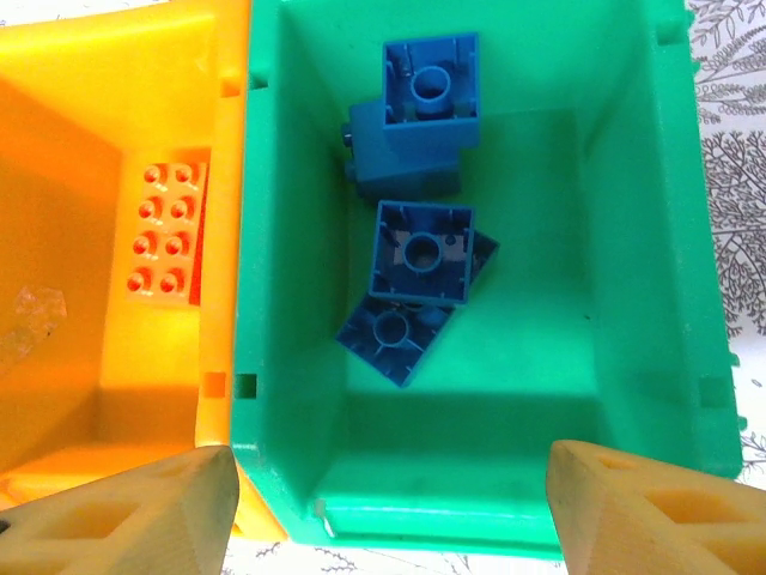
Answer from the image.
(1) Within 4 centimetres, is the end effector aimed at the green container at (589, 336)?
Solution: No
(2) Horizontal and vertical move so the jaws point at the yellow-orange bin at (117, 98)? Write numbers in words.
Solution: Eleven centimetres left / six centimetres up
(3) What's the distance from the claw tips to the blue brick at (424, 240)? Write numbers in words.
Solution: Eight centimetres
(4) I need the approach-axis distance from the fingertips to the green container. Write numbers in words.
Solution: Nine centimetres
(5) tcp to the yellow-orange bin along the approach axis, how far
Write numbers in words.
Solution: Thirteen centimetres
